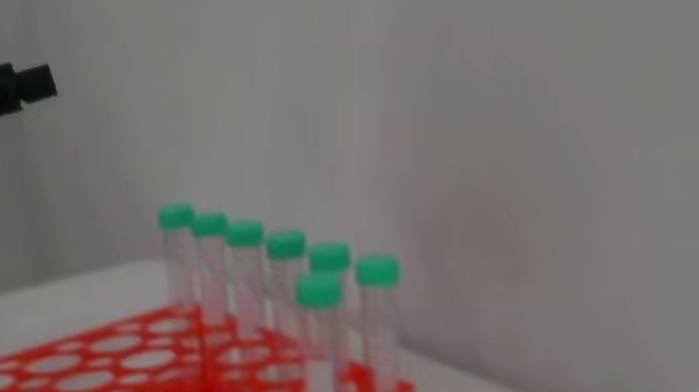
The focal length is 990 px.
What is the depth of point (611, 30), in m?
0.562
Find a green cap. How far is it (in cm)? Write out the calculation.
Pixel: (317, 292)
Edge pixels: (296, 290), (342, 290)
Size in the image = 342 - 296 = 46 px
Real size: about 2.1 cm
Depth = focal length * real size / size in the image = 990 * 2.1 / 46 = 45.2 cm
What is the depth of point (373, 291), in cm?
48.1
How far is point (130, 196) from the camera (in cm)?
99.8
